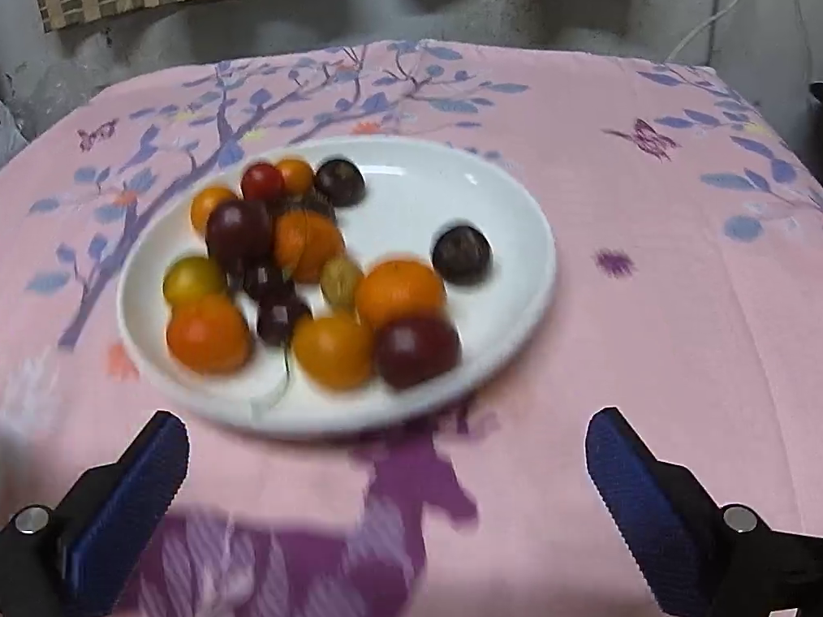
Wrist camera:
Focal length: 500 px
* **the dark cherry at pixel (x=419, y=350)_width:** 3.7 cm
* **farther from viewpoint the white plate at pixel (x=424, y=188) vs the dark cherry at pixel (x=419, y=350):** the white plate
